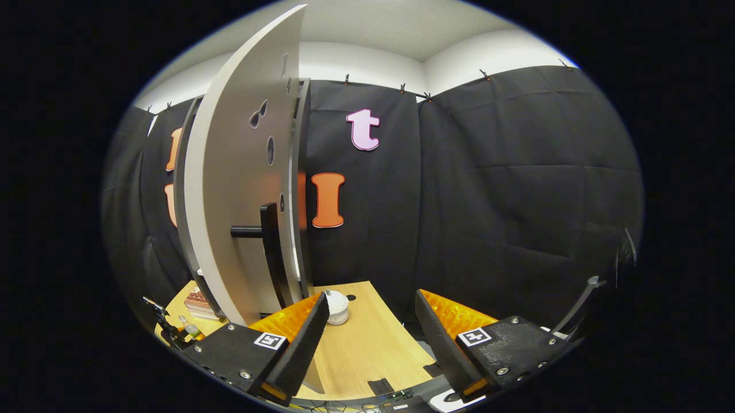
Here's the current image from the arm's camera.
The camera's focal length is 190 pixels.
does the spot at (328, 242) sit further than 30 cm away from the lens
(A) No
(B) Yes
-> (B)
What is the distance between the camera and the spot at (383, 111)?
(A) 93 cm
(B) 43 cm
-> (B)
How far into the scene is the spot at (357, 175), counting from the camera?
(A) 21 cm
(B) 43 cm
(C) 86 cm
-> (B)
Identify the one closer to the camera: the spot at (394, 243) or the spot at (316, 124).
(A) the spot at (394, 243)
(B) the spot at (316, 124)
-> (B)
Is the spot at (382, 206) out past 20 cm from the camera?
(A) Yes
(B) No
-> (A)
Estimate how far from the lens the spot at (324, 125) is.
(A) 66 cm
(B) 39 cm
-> (B)
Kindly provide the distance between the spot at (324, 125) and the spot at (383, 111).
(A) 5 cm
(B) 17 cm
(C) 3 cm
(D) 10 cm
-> (B)
